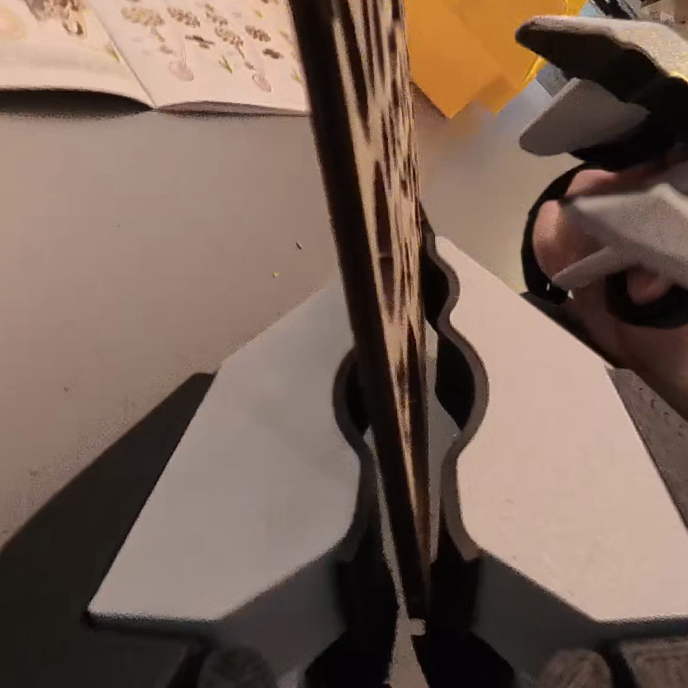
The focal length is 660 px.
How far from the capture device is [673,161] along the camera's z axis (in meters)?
0.223

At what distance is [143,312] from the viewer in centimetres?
20.1

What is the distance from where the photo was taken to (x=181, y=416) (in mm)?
93

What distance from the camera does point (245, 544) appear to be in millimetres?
75

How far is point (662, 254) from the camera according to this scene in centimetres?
16.6

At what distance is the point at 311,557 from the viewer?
7.2 centimetres

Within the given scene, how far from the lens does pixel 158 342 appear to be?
0.653 ft

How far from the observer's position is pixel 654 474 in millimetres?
76

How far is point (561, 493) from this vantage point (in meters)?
0.075
